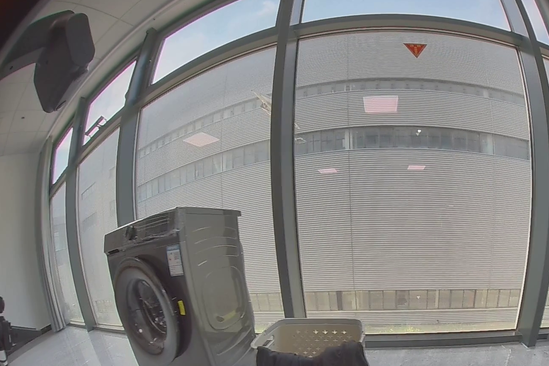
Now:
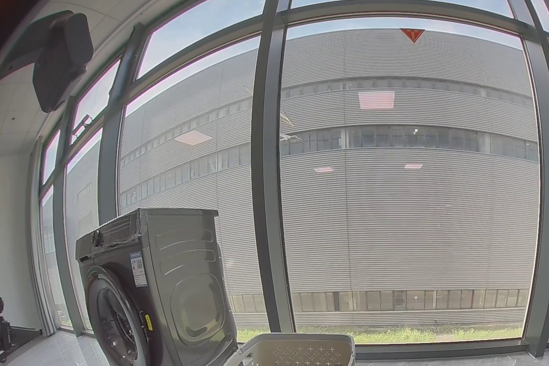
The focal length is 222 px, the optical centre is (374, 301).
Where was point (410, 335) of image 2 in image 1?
[412, 329]
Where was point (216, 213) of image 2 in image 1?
[237, 212]
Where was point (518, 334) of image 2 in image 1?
[512, 326]
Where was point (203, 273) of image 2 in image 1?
[228, 266]
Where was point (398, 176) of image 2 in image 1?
[400, 181]
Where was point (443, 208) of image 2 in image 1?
[441, 209]
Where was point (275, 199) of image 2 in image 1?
[290, 201]
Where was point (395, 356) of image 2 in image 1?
[397, 344]
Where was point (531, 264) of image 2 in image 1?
[523, 261]
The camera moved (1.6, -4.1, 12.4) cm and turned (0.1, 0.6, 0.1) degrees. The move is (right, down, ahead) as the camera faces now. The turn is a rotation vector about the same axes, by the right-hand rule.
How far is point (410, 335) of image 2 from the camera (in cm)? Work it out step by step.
Same point in image 1: (412, 329)
Lens distortion: small
Without the rotation = (412, 329) rotated by (-0.1, -0.6, -0.1) degrees = (410, 329)
Disparity in y = 329 - 335 = -6 px, too small to triangulate
Depth by eye ≈ 124.0 cm
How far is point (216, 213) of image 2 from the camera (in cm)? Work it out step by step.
Same point in image 1: (237, 212)
Lens distortion: too large to triangulate
Depth by eye ≈ 78.8 cm
